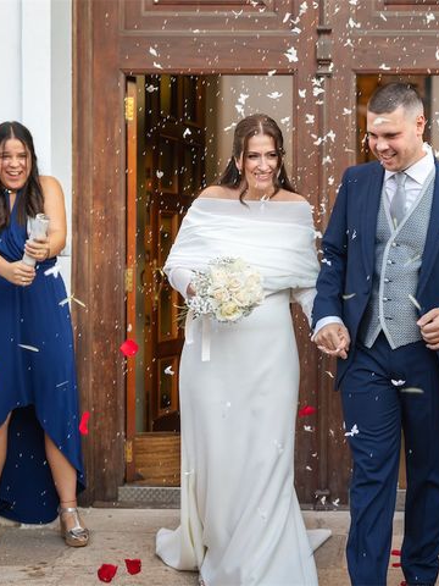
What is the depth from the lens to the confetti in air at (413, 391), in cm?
403.1
